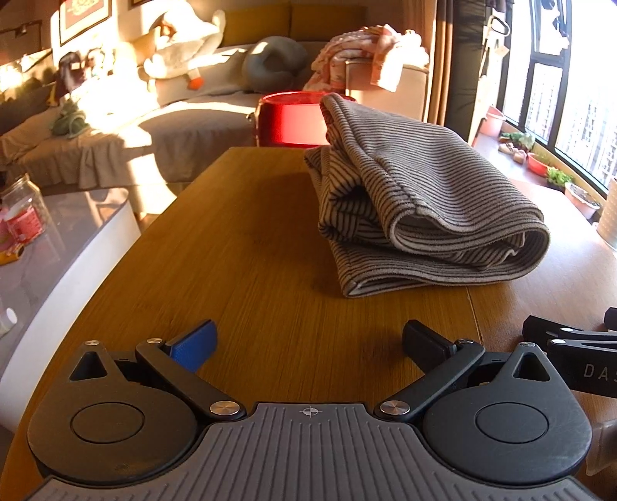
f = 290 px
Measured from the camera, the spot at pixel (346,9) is 110 centimeters away.
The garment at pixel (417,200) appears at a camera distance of 14 centimeters.
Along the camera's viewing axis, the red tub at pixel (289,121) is 53 centimeters out.
